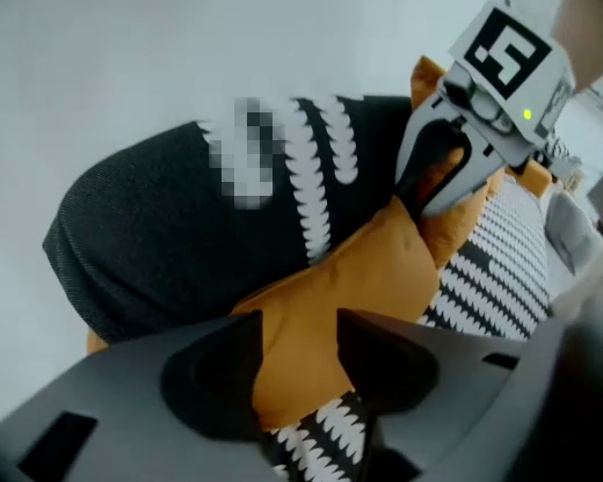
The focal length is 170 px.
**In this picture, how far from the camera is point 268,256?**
Roughly 213mm.

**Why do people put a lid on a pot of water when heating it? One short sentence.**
A lid traps heat so the water boils faster.

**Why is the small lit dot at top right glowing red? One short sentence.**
It isn't red, it's glowing yellow-green.

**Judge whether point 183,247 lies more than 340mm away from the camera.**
Nope.

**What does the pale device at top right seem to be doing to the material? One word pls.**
Gripping

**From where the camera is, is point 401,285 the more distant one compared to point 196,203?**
Yep.

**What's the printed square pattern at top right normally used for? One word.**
Tracking

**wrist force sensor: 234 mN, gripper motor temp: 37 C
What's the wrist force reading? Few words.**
234 mN

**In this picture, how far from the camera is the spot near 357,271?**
Roughly 214mm.

